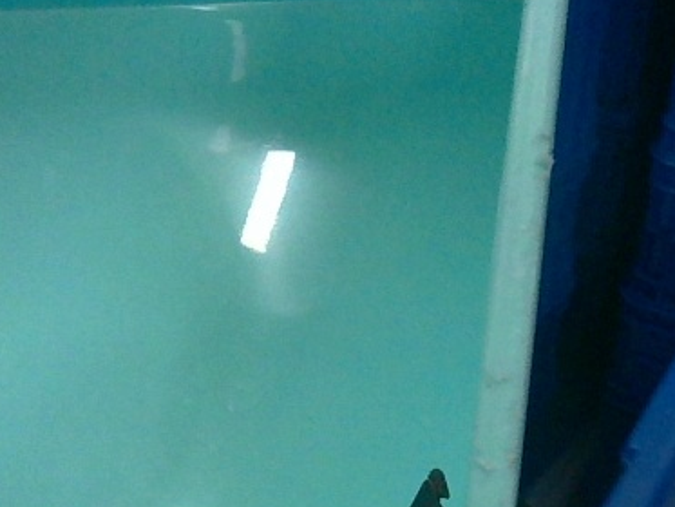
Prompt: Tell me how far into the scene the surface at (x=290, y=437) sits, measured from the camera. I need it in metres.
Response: Somewhere near 0.159 metres.

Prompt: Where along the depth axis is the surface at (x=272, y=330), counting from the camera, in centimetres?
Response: Its depth is about 17.1 centimetres.

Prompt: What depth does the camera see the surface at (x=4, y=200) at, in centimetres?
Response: That's 20.7 centimetres.

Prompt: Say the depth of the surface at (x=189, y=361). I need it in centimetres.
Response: Close to 17.5 centimetres.

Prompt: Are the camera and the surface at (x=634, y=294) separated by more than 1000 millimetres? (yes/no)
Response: no

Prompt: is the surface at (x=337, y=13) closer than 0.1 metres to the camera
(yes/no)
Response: no

